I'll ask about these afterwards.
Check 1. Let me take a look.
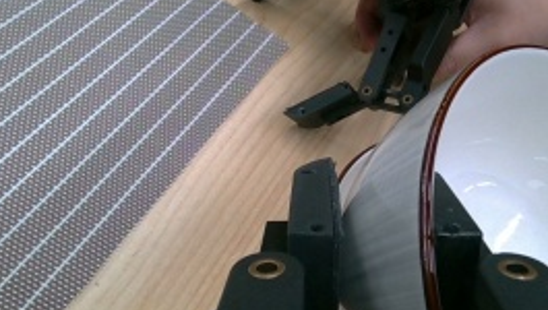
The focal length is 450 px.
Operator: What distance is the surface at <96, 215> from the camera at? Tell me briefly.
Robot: Estimated at 21.4 centimeters.
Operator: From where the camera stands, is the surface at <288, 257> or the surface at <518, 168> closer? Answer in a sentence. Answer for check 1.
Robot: The nearer one is the surface at <288, 257>.
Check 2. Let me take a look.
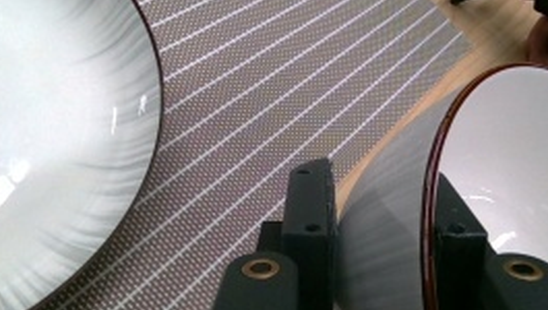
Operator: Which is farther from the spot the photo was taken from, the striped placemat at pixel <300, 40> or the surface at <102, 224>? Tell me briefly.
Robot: Farther: the striped placemat at pixel <300, 40>
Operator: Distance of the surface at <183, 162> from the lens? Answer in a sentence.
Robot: I'd say 19.9 centimeters.
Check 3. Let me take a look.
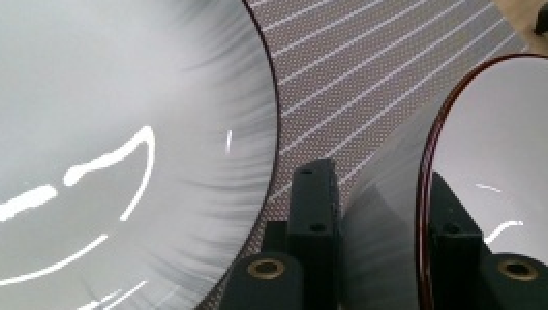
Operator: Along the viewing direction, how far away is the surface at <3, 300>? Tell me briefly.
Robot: About 13.1 centimeters from the camera.
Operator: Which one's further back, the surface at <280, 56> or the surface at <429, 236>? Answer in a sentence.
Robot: I think the surface at <280, 56>.
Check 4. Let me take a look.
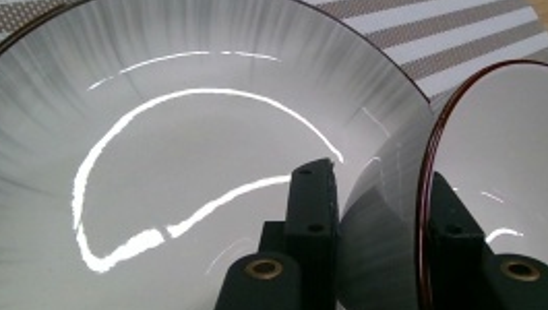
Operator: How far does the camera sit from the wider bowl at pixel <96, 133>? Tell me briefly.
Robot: 15.3 centimeters or so.
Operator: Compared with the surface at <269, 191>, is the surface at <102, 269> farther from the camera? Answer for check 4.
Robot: No
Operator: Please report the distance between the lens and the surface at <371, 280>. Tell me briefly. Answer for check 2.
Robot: 7.9 centimeters.
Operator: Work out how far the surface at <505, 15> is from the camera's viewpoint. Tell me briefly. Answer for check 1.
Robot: 24.2 centimeters, roughly.
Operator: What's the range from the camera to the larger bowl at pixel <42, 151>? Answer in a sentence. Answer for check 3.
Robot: That's 15.3 centimeters.
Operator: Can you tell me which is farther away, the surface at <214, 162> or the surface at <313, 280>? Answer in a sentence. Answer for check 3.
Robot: That would be the surface at <214, 162>.
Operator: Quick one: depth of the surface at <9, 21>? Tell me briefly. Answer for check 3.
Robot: Approximately 16.5 centimeters.
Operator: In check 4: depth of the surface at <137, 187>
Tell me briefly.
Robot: Around 15.5 centimeters.
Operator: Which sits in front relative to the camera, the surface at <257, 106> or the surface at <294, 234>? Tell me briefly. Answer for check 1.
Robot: The surface at <294, 234>.
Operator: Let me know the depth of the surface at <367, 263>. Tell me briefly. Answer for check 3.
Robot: Close to 8.2 centimeters.
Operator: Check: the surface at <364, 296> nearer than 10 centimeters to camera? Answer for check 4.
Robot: Yes
